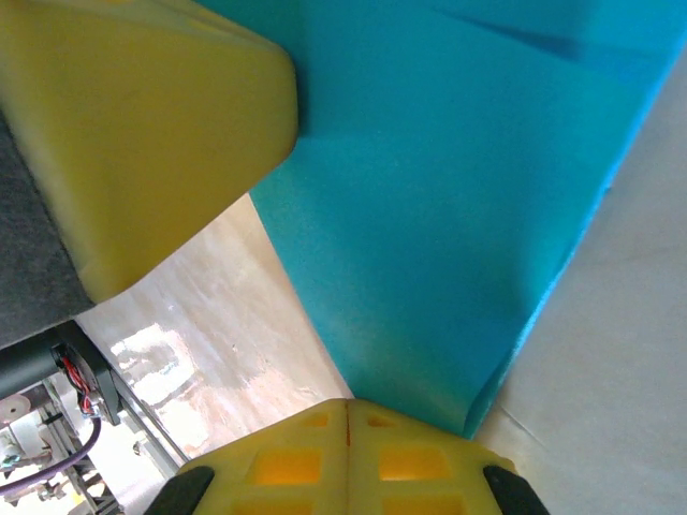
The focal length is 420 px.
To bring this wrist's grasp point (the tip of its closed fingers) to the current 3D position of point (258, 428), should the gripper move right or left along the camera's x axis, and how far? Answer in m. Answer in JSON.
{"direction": "left", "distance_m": 0.029}

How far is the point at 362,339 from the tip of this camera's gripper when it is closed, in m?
0.023

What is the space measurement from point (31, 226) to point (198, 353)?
0.373 feet

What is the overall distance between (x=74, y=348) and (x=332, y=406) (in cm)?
29.3

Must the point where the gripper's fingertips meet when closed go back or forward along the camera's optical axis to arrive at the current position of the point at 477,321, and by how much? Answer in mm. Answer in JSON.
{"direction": "back", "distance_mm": 30}

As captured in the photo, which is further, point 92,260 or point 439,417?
point 439,417

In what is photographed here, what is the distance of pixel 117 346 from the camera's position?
0.794 ft

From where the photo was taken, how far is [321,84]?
6.3 centimetres

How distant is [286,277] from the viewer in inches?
3.65

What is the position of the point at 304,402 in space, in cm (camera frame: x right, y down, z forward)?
(-1.0, 3.7, 11.0)

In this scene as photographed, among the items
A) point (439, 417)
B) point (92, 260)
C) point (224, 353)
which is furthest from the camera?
point (224, 353)

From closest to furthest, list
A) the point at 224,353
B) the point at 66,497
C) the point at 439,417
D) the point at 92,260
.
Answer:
the point at 92,260, the point at 439,417, the point at 224,353, the point at 66,497

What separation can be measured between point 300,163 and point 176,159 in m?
0.026

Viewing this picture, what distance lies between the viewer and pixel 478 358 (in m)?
0.066

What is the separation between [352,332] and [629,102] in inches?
2.32

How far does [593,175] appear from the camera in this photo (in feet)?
0.145

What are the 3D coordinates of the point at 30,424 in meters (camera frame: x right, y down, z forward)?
(-0.817, 0.424, 1.089)

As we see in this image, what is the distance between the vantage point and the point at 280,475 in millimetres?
72

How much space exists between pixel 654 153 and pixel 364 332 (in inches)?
2.14

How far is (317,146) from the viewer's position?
69 mm

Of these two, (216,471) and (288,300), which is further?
(288,300)

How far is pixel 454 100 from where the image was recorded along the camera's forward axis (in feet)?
0.167

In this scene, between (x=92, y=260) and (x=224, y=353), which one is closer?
(x=92, y=260)

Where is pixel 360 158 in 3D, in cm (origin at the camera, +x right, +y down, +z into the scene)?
(0.2, -1.6, 6.4)

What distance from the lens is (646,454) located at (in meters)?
0.052

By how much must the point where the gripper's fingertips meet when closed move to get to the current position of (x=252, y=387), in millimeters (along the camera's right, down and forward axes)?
(-29, 3, 36)
